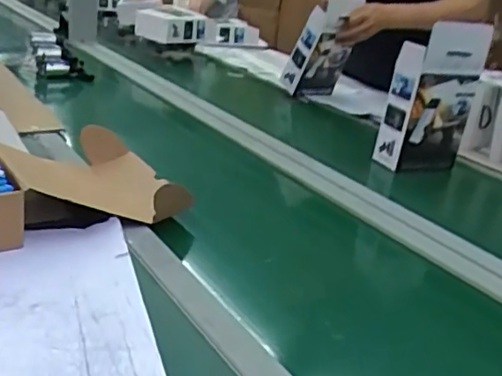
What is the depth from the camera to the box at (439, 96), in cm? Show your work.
Edges: (453, 21), (407, 170)
Real size across the view ≈ 26.8 cm
Size in pixels = √((453 − 407)² + (170 − 21)²) = 156 px
Focal length ≈ 580 px
Distance = focal length × real size ÷ size in pixels = 580 × 26.8 ÷ 156 = 99.6 cm
